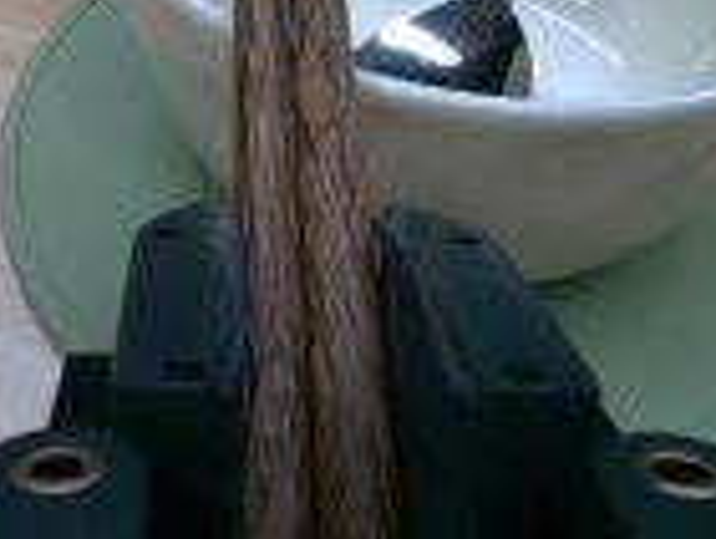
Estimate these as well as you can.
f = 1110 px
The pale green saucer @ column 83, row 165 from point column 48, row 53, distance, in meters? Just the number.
0.034

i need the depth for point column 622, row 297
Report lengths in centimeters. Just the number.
19.8

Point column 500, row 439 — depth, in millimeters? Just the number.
75

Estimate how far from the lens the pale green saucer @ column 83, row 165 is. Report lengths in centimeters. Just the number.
20.6

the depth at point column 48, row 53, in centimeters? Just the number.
22.5

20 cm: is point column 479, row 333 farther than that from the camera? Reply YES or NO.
NO

